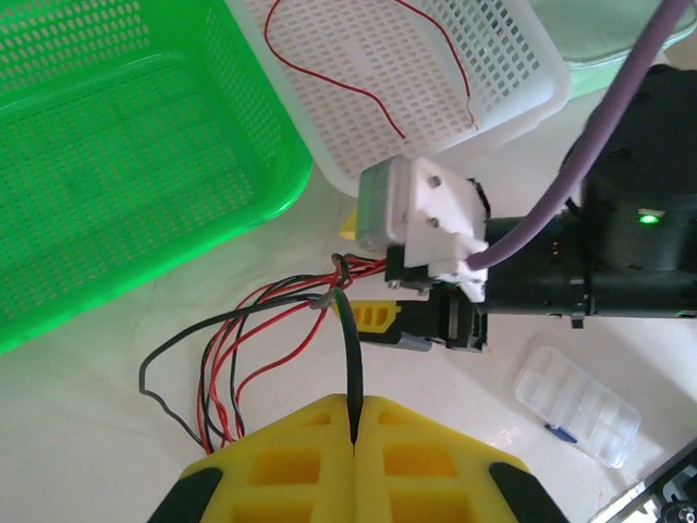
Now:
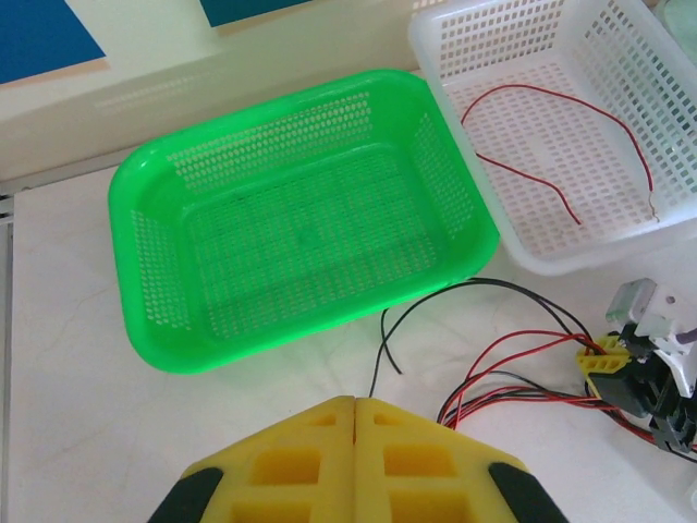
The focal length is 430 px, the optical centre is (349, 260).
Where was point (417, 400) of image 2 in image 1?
[250, 358]
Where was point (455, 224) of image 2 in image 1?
[267, 149]
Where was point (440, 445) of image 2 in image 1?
on the gripper
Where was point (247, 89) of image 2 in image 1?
out of view
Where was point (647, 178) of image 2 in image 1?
[464, 83]
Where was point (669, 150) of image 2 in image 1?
[481, 52]
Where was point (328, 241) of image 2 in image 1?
[112, 185]
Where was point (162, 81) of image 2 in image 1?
out of view
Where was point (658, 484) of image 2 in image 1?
[489, 385]
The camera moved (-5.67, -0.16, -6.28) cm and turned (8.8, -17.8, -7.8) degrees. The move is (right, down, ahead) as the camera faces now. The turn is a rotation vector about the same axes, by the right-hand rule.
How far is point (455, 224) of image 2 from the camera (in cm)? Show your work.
In image 1: (267, 149)
Lens distortion: small
With the camera's turn undone = (267, 149) rotated by (-8.8, 17.8, 7.8) degrees = (413, 217)
Disparity in x = 413 - 455 = -42 px
Pixels from centre = 413 - 349 = 64 px
Depth = (focal length · move right - pixels from centre · move ahead) / disparity = (430 · (-5.67) - 64 · (-6.28)) / (-42) = (-2438.1 - (-401.92)) / (-42) = -2036.18 / (-42) = 48.5 cm
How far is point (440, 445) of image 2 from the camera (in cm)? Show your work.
In image 1: it moves with the camera, so can't triangulate
Depth by eye ≈ 7.0 cm
